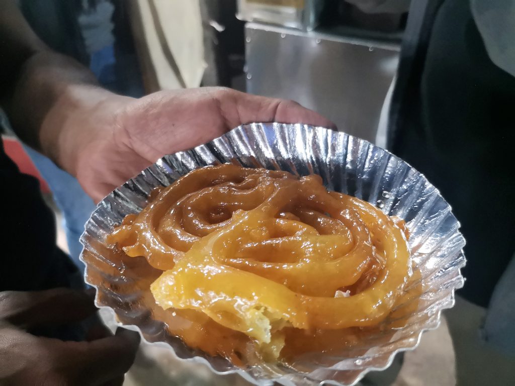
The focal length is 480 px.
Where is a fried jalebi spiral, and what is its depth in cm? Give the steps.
Position in the image: (267, 253)
Endpoints: (115, 230), (408, 275)
Size in the image = √((408 - 115)² + (275 - 230)²) = 296 px
Real size ≈ 11.5 cm
Distance = focal length × real size / size in the image = 480 × 11.5 / 296 = 18.6 cm
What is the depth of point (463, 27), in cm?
23.8
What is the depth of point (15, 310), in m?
0.21
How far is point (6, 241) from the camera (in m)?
0.27
